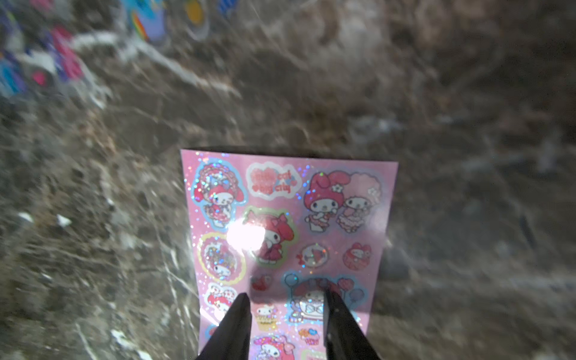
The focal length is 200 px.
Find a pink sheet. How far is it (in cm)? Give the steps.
Position in the image: (289, 219)
Opposite edges: (193, 253), (378, 264)
Size in pixels = √((378 - 193)² + (264 - 253)²) = 185 px
Physical size ≈ 8.9 cm
Distance from the camera = focal length · physical size / size in pixels = 200 · 8.9 / 185 = 9.6 cm
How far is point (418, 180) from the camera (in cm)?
7.6
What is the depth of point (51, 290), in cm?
13.3
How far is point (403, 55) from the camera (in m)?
0.07
